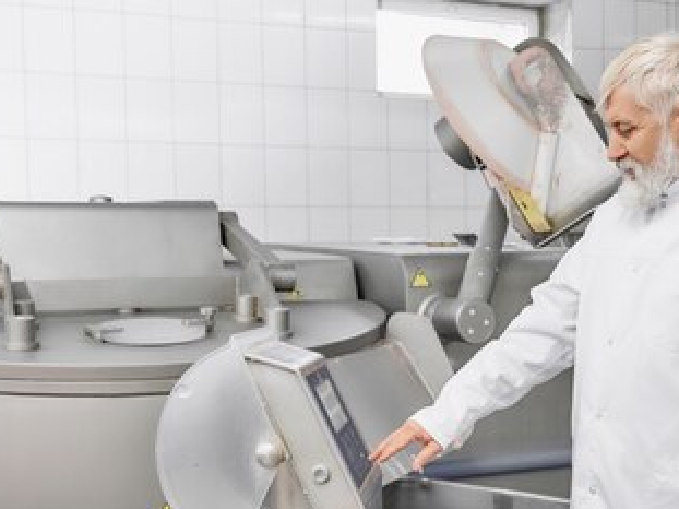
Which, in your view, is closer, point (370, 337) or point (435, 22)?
point (370, 337)

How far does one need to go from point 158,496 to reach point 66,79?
2352mm

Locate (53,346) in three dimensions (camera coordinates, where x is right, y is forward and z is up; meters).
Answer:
(-0.55, 1.77, -0.18)

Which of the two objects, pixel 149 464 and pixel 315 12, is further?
pixel 315 12

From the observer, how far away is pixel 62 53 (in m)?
3.62

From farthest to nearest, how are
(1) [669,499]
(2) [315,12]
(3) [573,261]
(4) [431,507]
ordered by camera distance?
(2) [315,12] > (4) [431,507] > (3) [573,261] > (1) [669,499]

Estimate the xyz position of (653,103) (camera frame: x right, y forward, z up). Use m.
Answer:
(0.44, 1.32, 0.21)

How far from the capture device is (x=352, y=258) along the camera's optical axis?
2.57 m

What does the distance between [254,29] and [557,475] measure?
2.31 meters

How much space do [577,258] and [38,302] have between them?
119cm

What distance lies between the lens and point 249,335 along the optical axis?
1486 mm

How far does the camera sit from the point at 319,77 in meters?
4.00

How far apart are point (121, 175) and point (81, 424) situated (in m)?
2.18

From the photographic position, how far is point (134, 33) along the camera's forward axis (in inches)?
146

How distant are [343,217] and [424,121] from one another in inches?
23.4

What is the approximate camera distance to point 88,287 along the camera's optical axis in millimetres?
2106

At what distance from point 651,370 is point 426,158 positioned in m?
2.98

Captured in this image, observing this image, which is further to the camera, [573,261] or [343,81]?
[343,81]

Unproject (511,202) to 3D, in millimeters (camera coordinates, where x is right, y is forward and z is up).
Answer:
(370, 1999, 111)

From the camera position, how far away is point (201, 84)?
382cm

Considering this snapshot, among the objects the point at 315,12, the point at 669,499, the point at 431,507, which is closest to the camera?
the point at 669,499

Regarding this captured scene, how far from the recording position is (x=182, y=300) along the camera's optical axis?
2187 mm

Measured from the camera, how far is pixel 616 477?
1.31m
